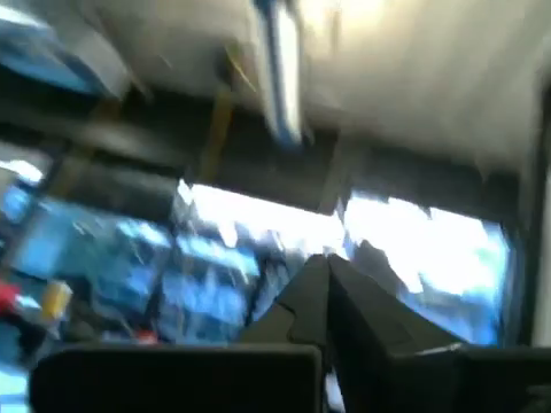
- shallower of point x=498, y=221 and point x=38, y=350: Point x=38, y=350.
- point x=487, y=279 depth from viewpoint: 3.43 m.
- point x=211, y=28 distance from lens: 2.99 m.
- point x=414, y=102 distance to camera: 3.00 m.
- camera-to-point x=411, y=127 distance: 3.32 m.
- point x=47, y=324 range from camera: 2.15 m.
